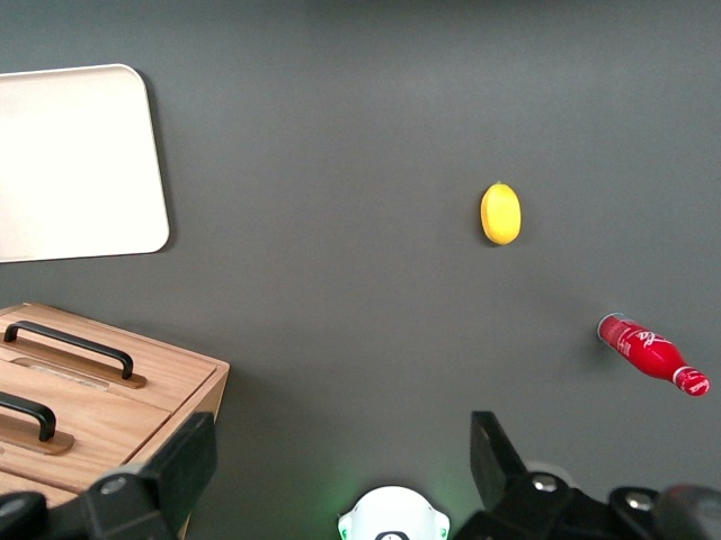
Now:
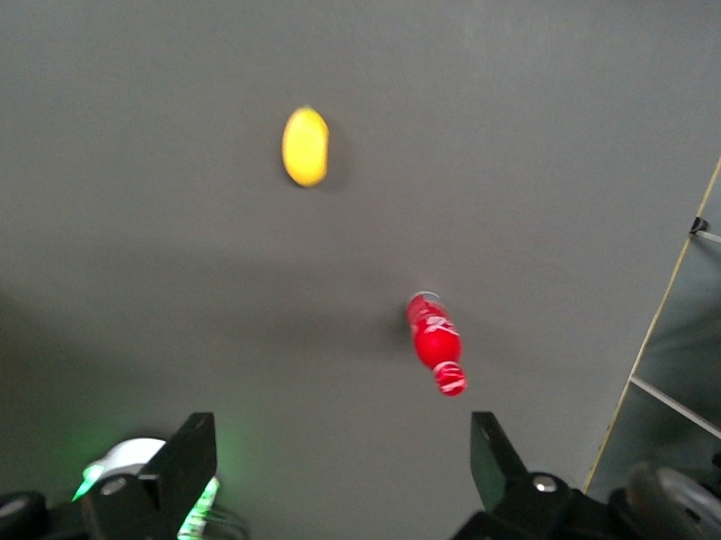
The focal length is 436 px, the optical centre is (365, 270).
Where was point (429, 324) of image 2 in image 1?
[643, 339]
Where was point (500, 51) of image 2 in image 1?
[645, 103]
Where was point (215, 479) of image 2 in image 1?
[446, 515]
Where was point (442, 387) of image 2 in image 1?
[689, 389]
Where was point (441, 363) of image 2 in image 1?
[677, 370]
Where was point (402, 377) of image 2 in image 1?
[603, 393]
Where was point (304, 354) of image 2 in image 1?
[513, 387]
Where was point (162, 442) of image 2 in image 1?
[397, 487]
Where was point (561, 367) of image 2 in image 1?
out of view
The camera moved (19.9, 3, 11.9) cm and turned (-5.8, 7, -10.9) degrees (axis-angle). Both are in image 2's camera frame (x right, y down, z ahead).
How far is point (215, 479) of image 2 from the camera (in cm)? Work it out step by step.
In image 1: (446, 515)
Lens distortion: small
With the camera's turn undone = (446, 515) rotated by (5.8, -7, 10.9) degrees = (349, 463)
Parallax in x = 349 - 215 = 134 px
Pixels from centre = 349 - 365 = -16 px
Depth = (focal length · move right - pixels from centre · move ahead) / parallax = (436 · 19.9 - (-16) · 11.9) / 134 = (8676.4 - (-190.4)) / 134 = 8866.8 / 134 = 66.2 cm
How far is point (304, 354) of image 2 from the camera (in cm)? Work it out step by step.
In image 1: (513, 387)
Lens distortion: small
With the camera's turn undone = (513, 387) rotated by (5.8, -7, 10.9) degrees = (434, 358)
Parallax in x = 434 - 304 = 130 px
Pixels from centre = 434 - 365 = 69 px
Depth = (focal length · move right - pixels from centre · move ahead) / parallax = (436 · 19.9 - 69 · 11.9) / 130 = (8676.4 - 821.1) / 130 = 7855.3 / 130 = 60.4 cm
